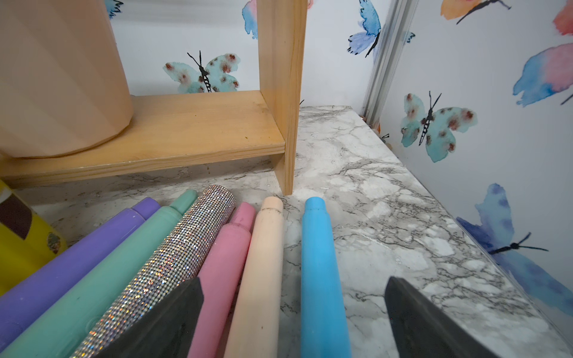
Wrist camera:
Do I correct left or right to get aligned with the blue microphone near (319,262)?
Right, I think.
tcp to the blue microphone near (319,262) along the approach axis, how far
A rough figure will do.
The blue microphone near (319,262): 6cm.
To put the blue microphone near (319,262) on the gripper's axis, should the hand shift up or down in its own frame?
Shift down.
